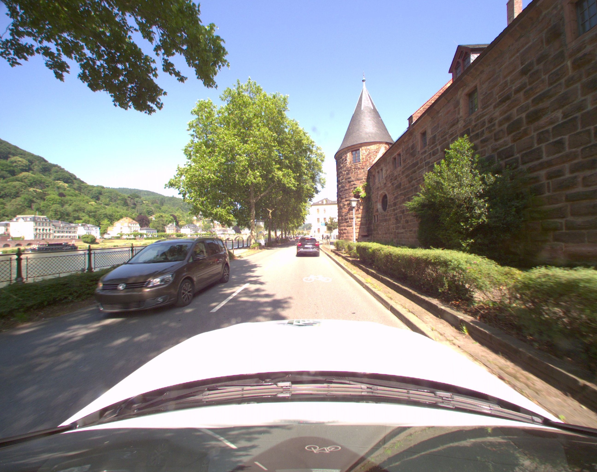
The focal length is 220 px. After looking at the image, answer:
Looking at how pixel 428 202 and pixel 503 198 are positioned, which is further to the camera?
pixel 428 202

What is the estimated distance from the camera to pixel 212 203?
2647cm

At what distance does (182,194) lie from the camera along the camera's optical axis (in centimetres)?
2594

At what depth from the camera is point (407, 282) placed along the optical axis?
5.63 metres

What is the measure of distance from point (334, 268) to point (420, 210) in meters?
5.37

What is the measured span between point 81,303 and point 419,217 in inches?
565

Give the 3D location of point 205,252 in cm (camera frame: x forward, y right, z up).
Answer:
(712, -309, -54)

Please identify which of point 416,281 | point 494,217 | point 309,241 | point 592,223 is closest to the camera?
point 416,281

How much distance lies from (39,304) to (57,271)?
5591 mm

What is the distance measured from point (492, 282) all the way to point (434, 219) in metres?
8.66

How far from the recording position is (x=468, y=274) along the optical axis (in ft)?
11.0

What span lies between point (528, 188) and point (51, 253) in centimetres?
1814

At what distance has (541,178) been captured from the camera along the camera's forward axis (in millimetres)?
7440

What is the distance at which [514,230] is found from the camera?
27.1 feet

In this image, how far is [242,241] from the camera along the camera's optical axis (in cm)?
3487

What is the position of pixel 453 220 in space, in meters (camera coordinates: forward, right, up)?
(9.06, 6.10, 0.56)

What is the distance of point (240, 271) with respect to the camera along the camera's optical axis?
10.4 meters

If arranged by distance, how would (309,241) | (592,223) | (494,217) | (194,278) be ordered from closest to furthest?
(194,278) → (592,223) → (494,217) → (309,241)

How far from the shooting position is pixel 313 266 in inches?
469

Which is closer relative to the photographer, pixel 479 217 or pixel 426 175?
pixel 479 217

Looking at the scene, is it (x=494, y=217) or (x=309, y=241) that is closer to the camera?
(x=494, y=217)

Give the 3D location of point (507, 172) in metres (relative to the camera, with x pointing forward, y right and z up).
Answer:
(7.47, 6.84, 2.04)

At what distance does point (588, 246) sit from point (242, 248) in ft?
96.5
